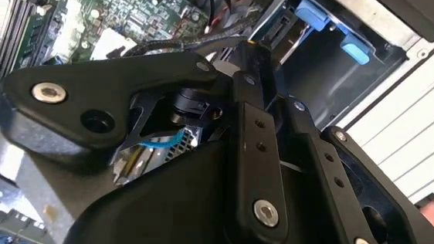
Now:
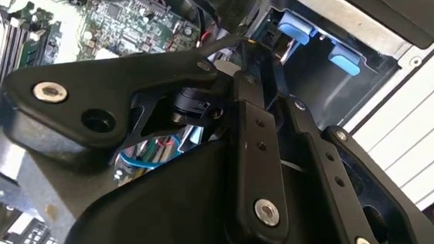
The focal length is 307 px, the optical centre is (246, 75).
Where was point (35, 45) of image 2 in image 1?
[41, 19]
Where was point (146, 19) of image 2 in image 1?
[155, 2]
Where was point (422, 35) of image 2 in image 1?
[432, 29]
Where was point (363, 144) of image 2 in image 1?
[356, 140]
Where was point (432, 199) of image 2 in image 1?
[417, 198]
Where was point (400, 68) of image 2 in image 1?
[407, 59]
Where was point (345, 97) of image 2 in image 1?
[350, 87]
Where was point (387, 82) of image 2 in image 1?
[393, 72]
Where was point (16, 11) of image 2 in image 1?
out of view
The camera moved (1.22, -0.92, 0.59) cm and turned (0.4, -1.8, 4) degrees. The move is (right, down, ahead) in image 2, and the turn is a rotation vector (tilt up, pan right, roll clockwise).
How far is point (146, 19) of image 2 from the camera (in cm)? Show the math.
Same point in image 1: (155, 2)
Lens distortion: small
With the camera's turn undone = (155, 2) rotated by (-0.4, 1.8, -4) degrees = (161, 11)
Disparity in x = 161 - 146 = 15 px
Pixels from centre = 161 - 246 = -85 px
Depth = (focal length * move right - pixels from centre * move ahead) / disparity = (307 * 1.22 - (-85) * 0.59) / 15 = (374.54 - (-50.15)) / 15 = 424.69 / 15 = 28.3 cm
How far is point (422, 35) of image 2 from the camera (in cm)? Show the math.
Same point in image 1: (432, 29)
Lens distortion: small
With the camera's turn undone = (432, 29) rotated by (-0.4, 1.8, -4) degrees = (442, 17)
Disparity in x = 442 - 422 = 20 px
Pixels from centre = 442 - 246 = 196 px
Depth = (focal length * move right - pixels from centre * move ahead) / disparity = (307 * 1.22 - 196 * 0.59) / 20 = (374.54 - 115.64) / 20 = 258.9 / 20 = 12.9 cm
